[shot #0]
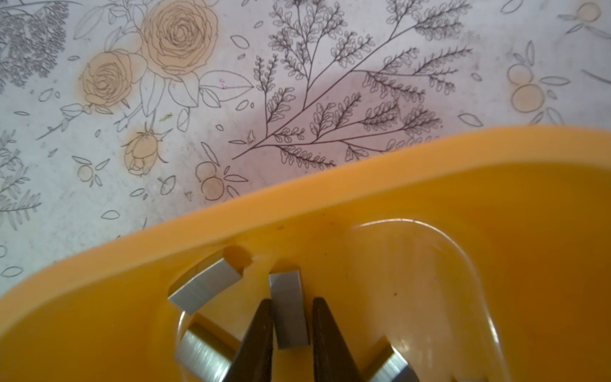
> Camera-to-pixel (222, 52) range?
Roughly 108 mm from the viewpoint.
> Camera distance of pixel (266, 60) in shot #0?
About 108 mm from the camera.
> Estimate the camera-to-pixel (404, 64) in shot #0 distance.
Depth: 106 mm.
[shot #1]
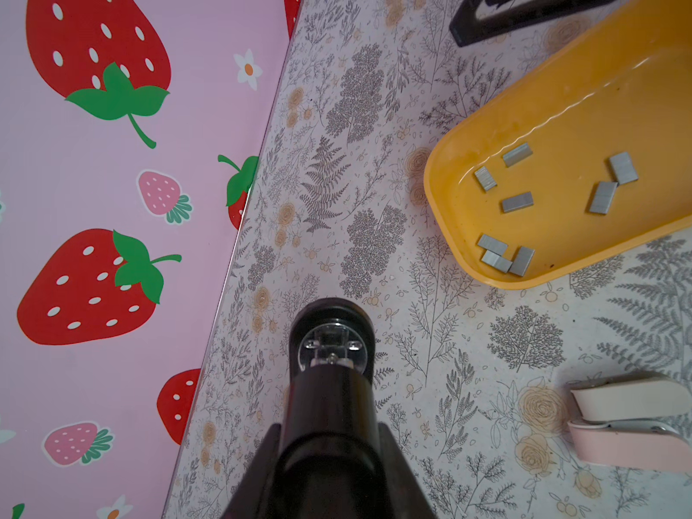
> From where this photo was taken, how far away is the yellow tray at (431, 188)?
About 308 mm from the camera.
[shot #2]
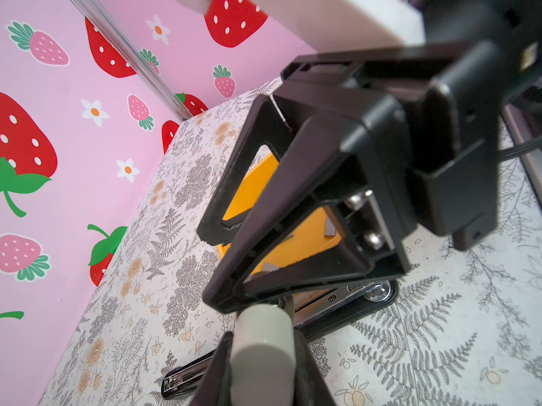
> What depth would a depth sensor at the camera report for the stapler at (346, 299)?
Around 214 mm.
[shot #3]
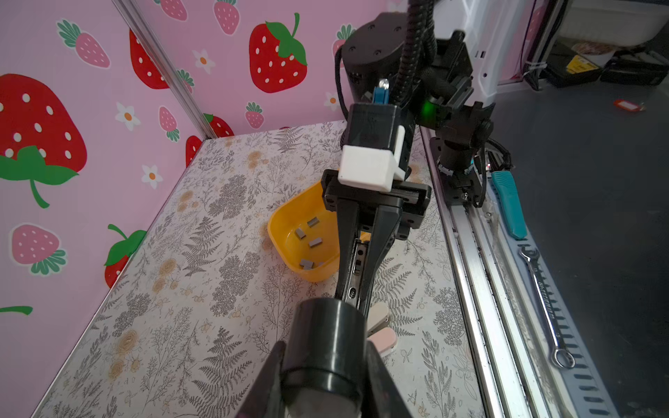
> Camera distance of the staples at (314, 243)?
Roughly 475 mm.
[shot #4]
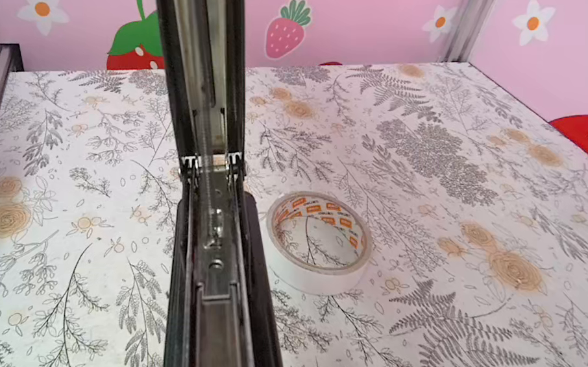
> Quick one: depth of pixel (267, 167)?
Somewhere near 472 mm.
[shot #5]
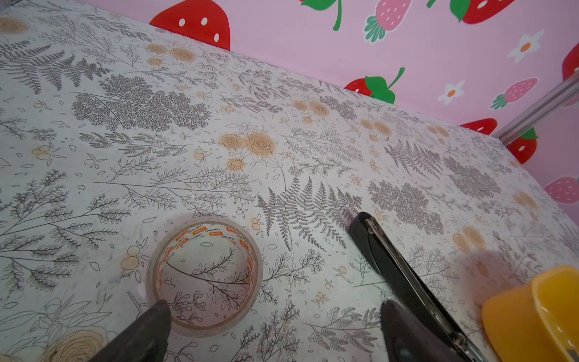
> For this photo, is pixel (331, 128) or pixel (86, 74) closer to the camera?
Pixel (86, 74) is nearer the lens.
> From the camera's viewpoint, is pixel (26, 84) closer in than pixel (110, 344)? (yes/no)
No.
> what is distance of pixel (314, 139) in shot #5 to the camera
Looks like 367 mm.
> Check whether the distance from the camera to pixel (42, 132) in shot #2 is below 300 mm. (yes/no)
No.
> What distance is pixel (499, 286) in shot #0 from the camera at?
About 97 mm from the camera.
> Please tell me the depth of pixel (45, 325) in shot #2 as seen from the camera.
Depth: 441 mm.
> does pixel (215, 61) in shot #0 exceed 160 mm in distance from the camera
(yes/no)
No.
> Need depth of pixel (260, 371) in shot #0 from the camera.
Approximately 68 mm.
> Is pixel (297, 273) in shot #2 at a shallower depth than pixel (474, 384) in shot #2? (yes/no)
Yes.
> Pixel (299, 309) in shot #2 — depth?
It's roughly 233 mm from the lens.
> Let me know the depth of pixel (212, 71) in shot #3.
It's about 721 mm away.
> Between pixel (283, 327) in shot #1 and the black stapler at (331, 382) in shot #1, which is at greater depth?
The farther one is pixel (283, 327) in shot #1.
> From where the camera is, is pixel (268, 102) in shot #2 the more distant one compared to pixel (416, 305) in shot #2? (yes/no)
No.
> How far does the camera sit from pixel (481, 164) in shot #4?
About 557 mm.
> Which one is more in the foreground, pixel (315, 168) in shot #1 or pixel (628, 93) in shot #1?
Pixel (628, 93) in shot #1 is closer.
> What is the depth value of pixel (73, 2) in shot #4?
Roughly 539 mm.
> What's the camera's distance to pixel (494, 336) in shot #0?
Around 100 mm.
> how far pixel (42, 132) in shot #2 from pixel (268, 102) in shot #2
roughly 625 mm
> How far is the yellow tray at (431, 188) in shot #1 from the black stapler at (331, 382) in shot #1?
Roughly 265 mm.
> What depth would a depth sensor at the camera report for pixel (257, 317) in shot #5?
186 mm.
